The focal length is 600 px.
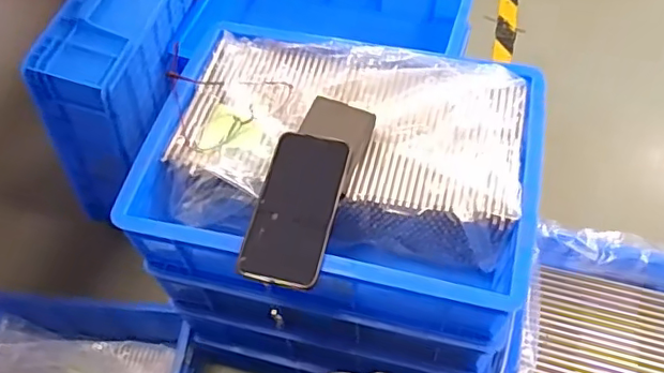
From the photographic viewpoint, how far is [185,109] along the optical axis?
0.685m

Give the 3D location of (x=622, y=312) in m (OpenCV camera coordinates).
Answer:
(0.381, 0.165, 0.788)

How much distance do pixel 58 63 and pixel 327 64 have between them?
0.337m

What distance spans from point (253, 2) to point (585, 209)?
677 mm

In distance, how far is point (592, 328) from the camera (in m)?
0.788

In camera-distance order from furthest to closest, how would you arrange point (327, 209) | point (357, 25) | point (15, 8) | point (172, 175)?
1. point (15, 8)
2. point (357, 25)
3. point (172, 175)
4. point (327, 209)

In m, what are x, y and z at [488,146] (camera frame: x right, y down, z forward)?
(0.167, -0.043, 0.641)

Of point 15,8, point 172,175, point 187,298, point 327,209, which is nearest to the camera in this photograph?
point 327,209

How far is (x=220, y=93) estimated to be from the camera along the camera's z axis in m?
0.688

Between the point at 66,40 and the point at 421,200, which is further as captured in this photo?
the point at 66,40

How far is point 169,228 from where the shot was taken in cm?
63.4

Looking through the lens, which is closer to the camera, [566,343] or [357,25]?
[566,343]

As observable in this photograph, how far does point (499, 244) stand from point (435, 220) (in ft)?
0.232

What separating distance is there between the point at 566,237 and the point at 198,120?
485mm

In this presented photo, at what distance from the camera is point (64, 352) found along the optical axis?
813 mm

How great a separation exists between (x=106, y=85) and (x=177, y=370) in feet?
1.244

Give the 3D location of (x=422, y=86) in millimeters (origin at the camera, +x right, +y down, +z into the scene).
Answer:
(103, -114, 687)

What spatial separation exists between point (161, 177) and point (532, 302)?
1.531 feet

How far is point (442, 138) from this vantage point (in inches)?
25.74

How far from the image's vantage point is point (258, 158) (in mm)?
647

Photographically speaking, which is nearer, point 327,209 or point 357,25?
point 327,209

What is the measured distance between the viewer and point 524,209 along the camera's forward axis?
57.8 centimetres

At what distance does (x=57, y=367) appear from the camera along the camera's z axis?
79.5cm
